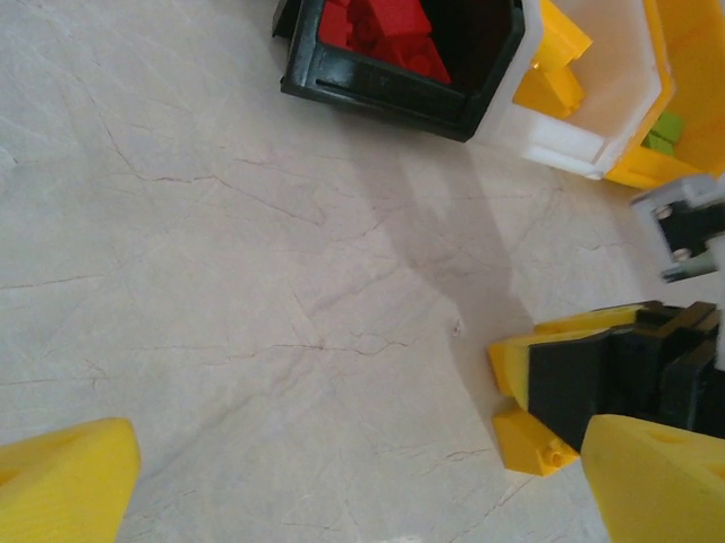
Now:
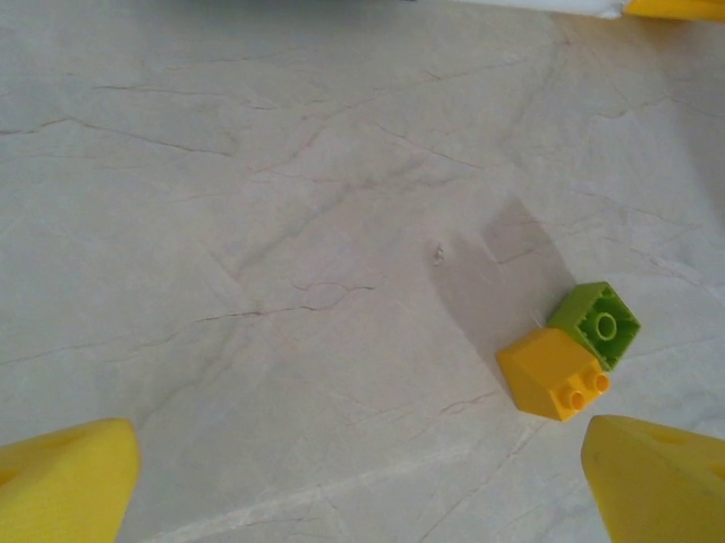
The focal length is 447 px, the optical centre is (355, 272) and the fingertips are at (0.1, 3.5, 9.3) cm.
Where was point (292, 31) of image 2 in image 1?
[374, 145]
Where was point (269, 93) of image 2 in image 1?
[352, 185]
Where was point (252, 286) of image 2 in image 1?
[320, 326]
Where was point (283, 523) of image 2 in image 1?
[314, 528]
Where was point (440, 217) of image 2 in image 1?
[461, 300]
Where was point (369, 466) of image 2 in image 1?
[387, 493]
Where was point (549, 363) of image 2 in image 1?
[536, 428]
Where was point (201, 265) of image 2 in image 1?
[285, 302]
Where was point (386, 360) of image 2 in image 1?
[410, 405]
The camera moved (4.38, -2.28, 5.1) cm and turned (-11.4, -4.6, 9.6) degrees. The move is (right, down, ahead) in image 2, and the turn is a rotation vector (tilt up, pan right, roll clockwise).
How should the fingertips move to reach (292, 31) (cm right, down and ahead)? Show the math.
Same point in image 1: (374, 145)
Lens distortion: small
With the camera's turn undone = (374, 145) rotated by (11.4, 4.6, -9.6) degrees = (382, 36)
Disparity in x = 382 - 292 = 90 px
Pixels from centre = 382 - 355 = 27 px
Depth = (focal length × move right - pixels from centre × move ahead) / disparity = (447 × 4.38 - 27 × 5.1) / 90 = (1957.86 - 137.7) / 90 = 1820.16 / 90 = 20.2 cm
Right of the camera ≈ -2.9 cm
Down from the camera ≈ -11.1 cm
Offset = (right, down, depth) - fingertips = (-2.9, -11.1, 20.2) - (0.1, 3.5, 9.3) = (-3.0, -14.6, 10.9) cm
Is that point where the fingertips would close? no
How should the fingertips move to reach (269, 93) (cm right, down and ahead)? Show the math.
Same point in image 1: (352, 185)
Lens distortion: small
With the camera's turn undone = (352, 185) rotated by (11.4, 4.6, -9.6) degrees = (366, 87)
Disparity in x = 366 - 269 = 97 px
Pixels from centre = 366 - 355 = 11 px
Depth = (focal length × move right - pixels from centre × move ahead) / disparity = (447 × 4.38 - 11 × 5.1) / 97 = (1957.86 - 56.1) / 97 = 1901.76 / 97 = 19.6 cm
Right of the camera ≈ -3.8 cm
Down from the camera ≈ -8.0 cm
Offset = (right, down, depth) - fingertips = (-3.8, -8.0, 19.6) - (0.1, 3.5, 9.3) = (-3.9, -11.5, 10.3) cm
Is that point where the fingertips would close? no
